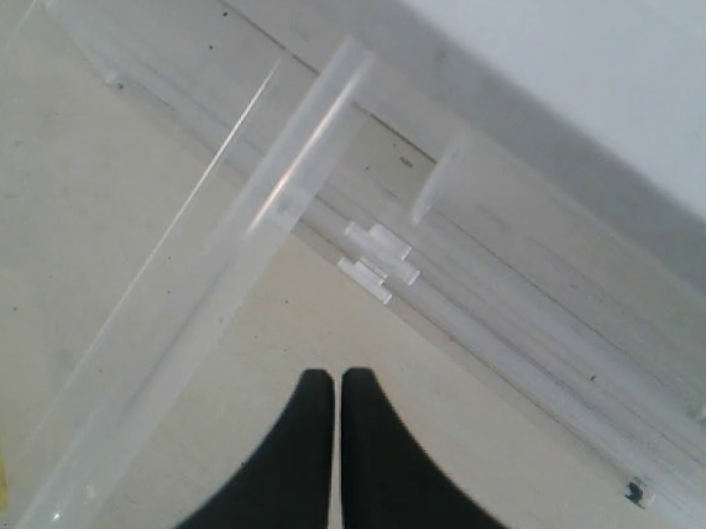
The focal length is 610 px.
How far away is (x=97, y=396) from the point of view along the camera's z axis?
0.297 m

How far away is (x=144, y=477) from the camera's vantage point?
29.1 cm

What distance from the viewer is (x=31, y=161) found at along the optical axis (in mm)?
316

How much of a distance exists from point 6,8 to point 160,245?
0.159 metres

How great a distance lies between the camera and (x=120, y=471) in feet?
0.957

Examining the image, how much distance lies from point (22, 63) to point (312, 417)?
1.029ft

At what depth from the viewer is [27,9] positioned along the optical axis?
330mm

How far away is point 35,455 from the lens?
29.2cm

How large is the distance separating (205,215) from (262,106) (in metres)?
0.065

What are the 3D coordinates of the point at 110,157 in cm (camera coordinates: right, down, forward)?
(-12.6, -5.6, 31.7)

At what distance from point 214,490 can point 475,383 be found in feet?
0.441

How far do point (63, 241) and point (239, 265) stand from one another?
0.294 feet

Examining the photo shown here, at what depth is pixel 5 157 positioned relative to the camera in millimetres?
316

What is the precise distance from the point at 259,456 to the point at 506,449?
238 mm

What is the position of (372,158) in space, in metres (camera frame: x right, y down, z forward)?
(0.010, -0.052, 0.300)

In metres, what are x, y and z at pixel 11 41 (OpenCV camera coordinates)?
(-0.184, -0.120, 0.327)

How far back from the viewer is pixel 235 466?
0.293 metres

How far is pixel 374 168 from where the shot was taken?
0.302m
